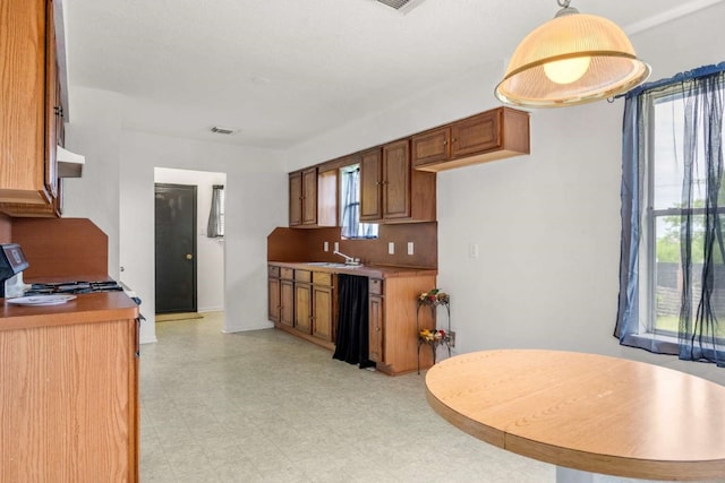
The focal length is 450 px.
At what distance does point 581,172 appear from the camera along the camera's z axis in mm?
3000

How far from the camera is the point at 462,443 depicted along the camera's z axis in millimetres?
2611

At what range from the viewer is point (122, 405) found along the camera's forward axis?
69.2 inches

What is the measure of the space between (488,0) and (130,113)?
12.2 feet

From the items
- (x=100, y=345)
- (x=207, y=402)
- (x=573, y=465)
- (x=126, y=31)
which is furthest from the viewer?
(x=207, y=402)

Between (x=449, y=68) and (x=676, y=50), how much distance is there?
1457mm

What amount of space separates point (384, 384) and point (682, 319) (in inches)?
85.1

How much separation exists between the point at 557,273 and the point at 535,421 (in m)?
2.23

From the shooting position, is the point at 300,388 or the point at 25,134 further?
the point at 300,388

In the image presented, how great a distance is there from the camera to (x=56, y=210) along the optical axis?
2.97 metres

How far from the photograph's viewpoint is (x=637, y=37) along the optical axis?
271 cm

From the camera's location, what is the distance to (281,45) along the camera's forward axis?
300 cm

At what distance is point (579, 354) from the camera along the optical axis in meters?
1.78

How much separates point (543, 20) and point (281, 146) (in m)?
4.15

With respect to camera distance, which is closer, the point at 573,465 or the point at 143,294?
the point at 573,465

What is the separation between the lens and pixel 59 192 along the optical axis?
2986mm

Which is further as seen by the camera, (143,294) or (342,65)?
(143,294)

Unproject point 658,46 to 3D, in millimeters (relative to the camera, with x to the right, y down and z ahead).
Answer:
(1729, -1137, 2602)

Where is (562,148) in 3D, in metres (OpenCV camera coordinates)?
(1.40, -0.65, 3.12)

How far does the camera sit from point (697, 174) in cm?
238

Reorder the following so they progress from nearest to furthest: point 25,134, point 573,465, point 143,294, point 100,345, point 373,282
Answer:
point 573,465
point 25,134
point 100,345
point 373,282
point 143,294

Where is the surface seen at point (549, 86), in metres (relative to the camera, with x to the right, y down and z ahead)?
(0.73, -0.60, 1.72)

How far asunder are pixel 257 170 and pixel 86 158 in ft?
8.38
